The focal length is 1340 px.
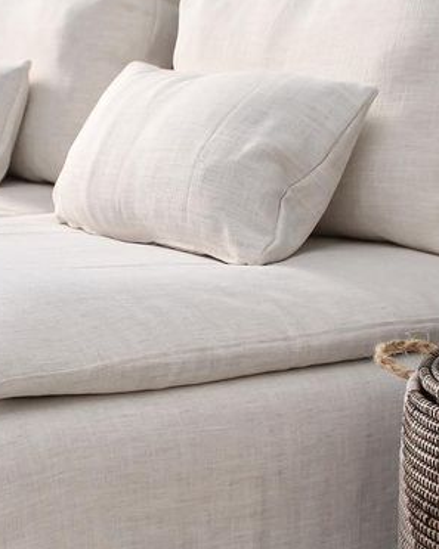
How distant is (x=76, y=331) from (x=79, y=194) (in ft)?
2.36

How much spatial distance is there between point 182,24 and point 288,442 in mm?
1132

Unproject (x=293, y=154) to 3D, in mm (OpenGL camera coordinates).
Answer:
(103, 168, -1873)

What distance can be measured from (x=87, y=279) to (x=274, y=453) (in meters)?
0.31

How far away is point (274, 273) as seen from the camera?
178 centimetres

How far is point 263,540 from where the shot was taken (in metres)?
1.57

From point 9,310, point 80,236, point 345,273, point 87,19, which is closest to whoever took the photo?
point 9,310

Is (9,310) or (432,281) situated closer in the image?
(9,310)

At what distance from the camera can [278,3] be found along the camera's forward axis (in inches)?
86.9

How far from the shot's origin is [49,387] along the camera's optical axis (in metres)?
1.43

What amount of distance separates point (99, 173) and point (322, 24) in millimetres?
421

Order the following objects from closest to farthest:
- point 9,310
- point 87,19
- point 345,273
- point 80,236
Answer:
1. point 9,310
2. point 345,273
3. point 80,236
4. point 87,19

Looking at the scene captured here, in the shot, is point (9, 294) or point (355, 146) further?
point (355, 146)

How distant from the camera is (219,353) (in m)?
1.54

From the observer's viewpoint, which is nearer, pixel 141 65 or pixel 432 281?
pixel 432 281

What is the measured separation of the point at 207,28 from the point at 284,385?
961mm

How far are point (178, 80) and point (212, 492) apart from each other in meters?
0.84

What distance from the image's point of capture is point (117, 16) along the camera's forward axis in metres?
2.73

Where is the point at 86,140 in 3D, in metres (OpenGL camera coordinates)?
(-0.22, 0.22, -2.22)

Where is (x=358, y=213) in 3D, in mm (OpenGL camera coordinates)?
(204, 91, -1995)

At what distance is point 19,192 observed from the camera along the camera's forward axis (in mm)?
2740

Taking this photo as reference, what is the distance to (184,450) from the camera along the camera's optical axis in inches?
58.9

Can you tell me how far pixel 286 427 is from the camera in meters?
1.57
